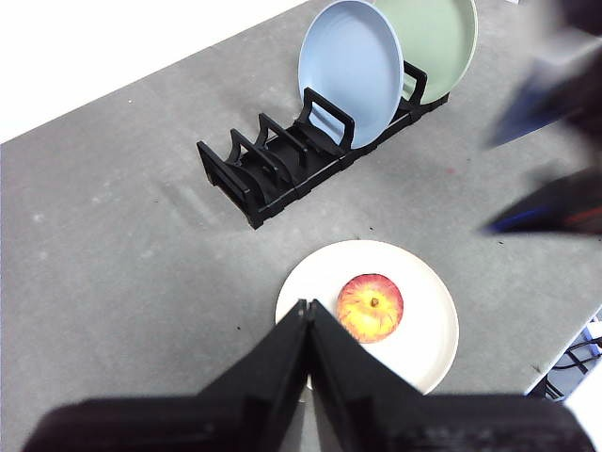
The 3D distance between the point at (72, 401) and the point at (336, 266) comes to 32.9 cm.
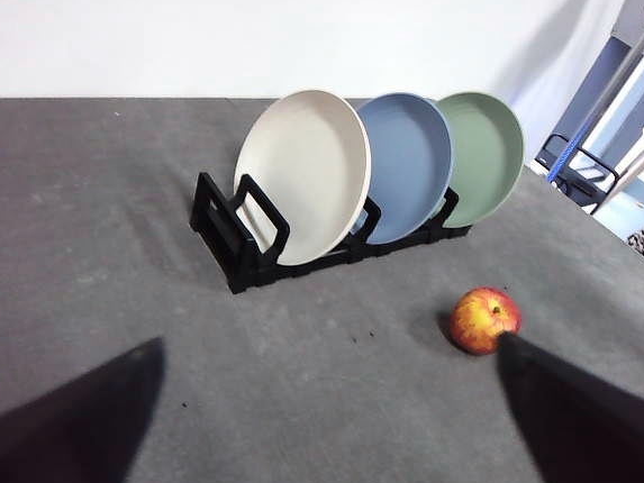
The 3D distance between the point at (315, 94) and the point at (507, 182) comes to 29.8 cm.
